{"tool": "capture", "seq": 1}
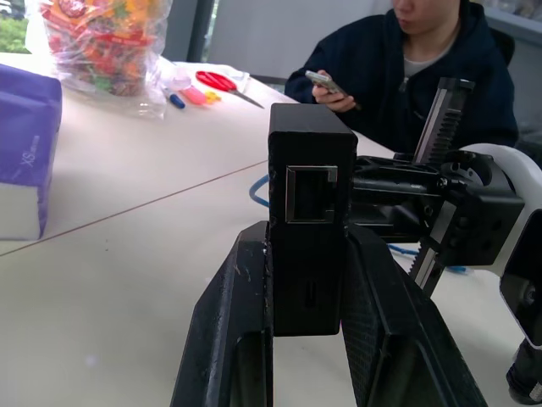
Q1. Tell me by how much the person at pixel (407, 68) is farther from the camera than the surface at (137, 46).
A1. 422 millimeters

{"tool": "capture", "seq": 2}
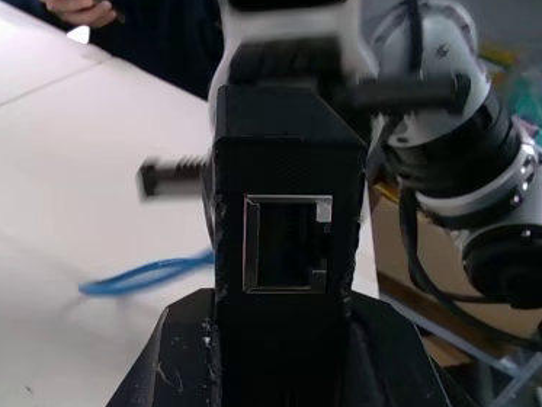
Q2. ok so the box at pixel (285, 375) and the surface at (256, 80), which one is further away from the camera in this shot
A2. The surface at (256, 80)

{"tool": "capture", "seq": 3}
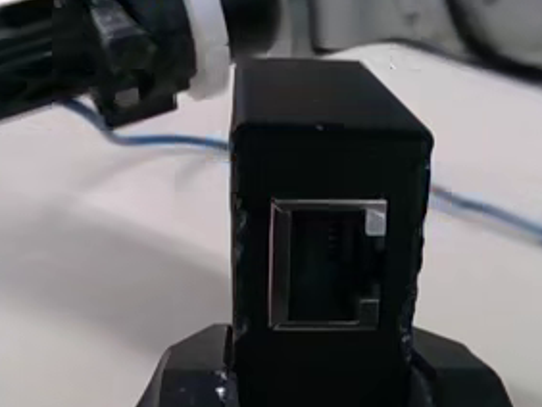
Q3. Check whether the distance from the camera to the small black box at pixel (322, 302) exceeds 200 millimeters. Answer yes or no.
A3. No

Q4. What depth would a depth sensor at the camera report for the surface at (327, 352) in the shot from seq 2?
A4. 84 millimeters

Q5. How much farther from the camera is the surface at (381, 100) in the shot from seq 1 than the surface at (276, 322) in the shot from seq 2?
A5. 793 millimeters

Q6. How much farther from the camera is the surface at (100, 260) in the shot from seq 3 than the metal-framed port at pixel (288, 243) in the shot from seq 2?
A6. 233 millimeters

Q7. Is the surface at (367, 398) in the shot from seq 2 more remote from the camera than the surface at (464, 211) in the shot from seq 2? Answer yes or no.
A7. No

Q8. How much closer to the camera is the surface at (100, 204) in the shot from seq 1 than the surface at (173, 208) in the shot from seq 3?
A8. 87 millimeters

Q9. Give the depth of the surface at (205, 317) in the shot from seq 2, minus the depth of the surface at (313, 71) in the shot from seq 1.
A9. -812 millimeters

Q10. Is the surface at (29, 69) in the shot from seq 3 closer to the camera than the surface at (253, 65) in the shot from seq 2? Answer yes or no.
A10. No

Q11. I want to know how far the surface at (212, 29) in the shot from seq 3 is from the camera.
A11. 253 millimeters

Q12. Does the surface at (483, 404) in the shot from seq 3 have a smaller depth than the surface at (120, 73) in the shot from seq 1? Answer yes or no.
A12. Yes

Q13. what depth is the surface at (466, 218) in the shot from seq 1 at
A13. 140 millimeters

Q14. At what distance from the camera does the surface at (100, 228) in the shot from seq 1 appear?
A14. 260 millimeters

